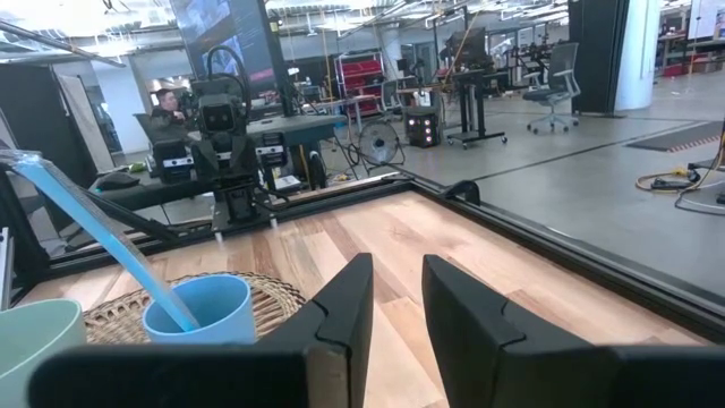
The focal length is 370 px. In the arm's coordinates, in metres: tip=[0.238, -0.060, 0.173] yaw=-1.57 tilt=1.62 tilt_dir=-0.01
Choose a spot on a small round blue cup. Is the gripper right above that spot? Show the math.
Small round blue cup: at (215, 295)
Going straight down, the gripper lands: below the image
Gap right in the image ~ -0.152 m
Gap up in the image ~ 0.179 m
Image right, in the arm's axes = (cos(yaw), sin(yaw)) = (cos(-1.57), sin(-1.57)) = (0.001, -1.000)
Image up, in the arm's axes = (-sin(yaw), cos(yaw)) = (1.000, 0.001)
Move = gap right * image right + gap up * image up = -0.152 * (0.001, -1.000) + 0.179 * (1.000, 0.001) = (0.179, 0.152) m
New position = tip + move = (0.238, -0.060) + (0.179, 0.152) = (0.417, 0.092) m
Length of the move = sqrt(0.179**2 + 0.152**2) = 0.235 m
Lined up (within 0.02 m)? 0.235 >= 0.02, so no
